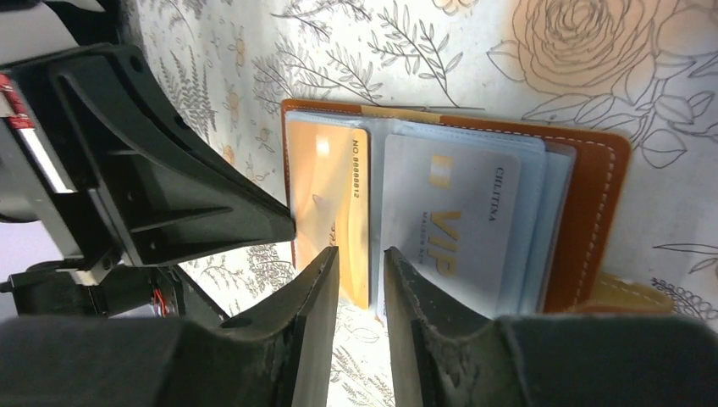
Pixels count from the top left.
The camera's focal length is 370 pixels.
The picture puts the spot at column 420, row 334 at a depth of 0.06 m.
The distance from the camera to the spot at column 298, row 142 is 0.18 m.
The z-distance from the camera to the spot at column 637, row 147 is 0.10 m.
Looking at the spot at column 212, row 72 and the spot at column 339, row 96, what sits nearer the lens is the spot at column 339, row 96.
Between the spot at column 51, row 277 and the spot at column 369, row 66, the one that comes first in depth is the spot at column 369, row 66.
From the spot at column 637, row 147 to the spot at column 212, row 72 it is 0.26 m.
